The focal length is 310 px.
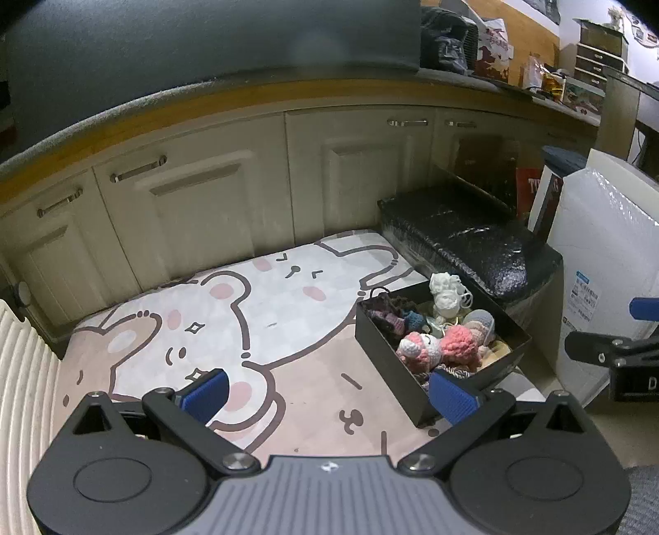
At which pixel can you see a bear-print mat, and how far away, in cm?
[255, 312], 51.5 cm

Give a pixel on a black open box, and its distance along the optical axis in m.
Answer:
(385,350), 0.379 m

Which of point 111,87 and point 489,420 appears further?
point 111,87

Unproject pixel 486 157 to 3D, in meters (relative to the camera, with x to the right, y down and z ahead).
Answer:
(0.440, -0.397, 0.705)

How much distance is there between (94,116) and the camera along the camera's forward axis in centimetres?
29.5

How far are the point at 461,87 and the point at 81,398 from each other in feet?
3.199

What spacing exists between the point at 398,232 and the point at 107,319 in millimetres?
630

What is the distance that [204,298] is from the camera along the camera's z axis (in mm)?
544

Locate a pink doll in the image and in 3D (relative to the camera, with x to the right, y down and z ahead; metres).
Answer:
[416,348], at (0.098, 0.054, 0.329)

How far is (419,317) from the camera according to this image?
1.330 feet

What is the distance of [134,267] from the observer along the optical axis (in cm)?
52.6

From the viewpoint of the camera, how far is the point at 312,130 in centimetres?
51.1

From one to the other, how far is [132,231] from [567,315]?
34.83 inches

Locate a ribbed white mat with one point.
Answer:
(21, 370)

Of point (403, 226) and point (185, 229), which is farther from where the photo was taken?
point (403, 226)

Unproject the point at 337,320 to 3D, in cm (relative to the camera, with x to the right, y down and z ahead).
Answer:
(1.5, 3.4, 49.7)

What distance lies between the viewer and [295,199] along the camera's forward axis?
1.959ft

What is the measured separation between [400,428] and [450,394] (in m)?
0.267

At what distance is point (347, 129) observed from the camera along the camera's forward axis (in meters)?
0.534

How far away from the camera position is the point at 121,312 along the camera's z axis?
0.518m

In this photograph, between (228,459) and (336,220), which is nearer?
(228,459)
